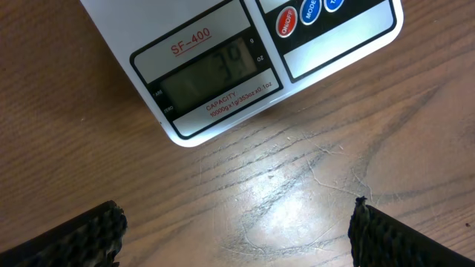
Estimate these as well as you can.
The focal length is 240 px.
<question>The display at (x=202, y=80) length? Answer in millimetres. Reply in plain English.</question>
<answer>Around 51 millimeters long.</answer>
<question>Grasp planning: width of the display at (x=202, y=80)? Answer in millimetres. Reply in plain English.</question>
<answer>I'd put it at 21 millimeters.</answer>
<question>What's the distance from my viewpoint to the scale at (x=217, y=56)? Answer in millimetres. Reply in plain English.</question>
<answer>Close to 132 millimeters.</answer>
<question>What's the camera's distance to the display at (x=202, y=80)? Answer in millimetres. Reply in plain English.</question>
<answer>Roughly 135 millimeters from the viewpoint.</answer>
